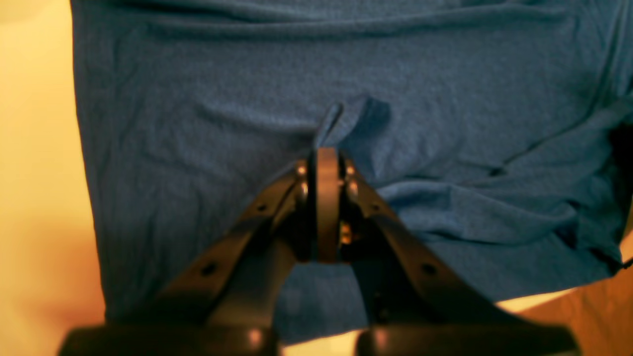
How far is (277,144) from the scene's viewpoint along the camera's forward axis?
230 mm

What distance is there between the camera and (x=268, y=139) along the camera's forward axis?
230 millimetres

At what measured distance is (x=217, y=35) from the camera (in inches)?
9.11

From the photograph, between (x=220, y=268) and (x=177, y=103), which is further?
(x=177, y=103)

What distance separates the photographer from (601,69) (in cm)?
24.7

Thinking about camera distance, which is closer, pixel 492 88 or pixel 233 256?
pixel 233 256

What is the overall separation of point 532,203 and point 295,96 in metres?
0.221

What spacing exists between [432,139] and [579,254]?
165 millimetres

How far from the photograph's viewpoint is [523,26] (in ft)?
0.791

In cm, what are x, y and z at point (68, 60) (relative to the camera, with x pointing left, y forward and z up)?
(21.6, 22.5, 10.3)

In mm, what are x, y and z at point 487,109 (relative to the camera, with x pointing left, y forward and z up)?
(-149, 240, 64)

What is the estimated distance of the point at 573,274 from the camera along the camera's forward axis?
230mm

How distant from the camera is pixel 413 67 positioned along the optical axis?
0.238 metres

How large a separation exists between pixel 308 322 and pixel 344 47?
0.772 ft

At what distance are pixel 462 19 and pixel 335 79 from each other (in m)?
0.129

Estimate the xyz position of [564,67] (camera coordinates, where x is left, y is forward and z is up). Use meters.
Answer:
(-0.223, 0.244, 0.104)

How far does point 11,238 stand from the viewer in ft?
0.701

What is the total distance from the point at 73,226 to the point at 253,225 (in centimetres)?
23.3

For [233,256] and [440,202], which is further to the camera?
[440,202]

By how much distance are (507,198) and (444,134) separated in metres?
0.078

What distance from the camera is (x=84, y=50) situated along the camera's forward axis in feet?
0.739
